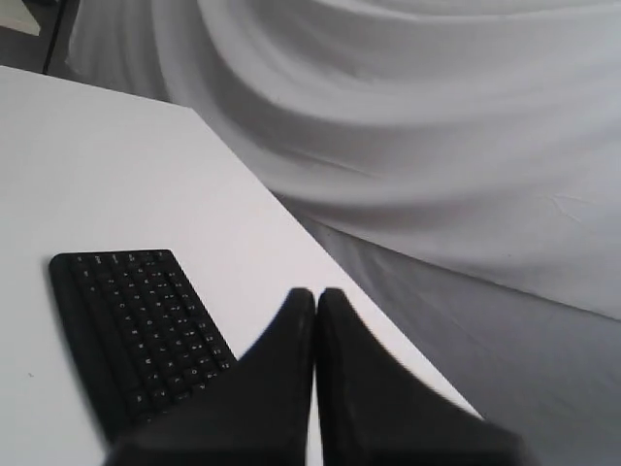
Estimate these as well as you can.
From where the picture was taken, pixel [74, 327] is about 18.2 inches away.
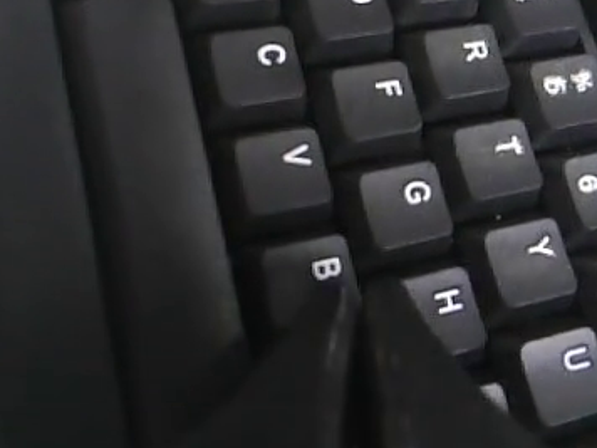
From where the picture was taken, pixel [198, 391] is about 5.0 inches away.
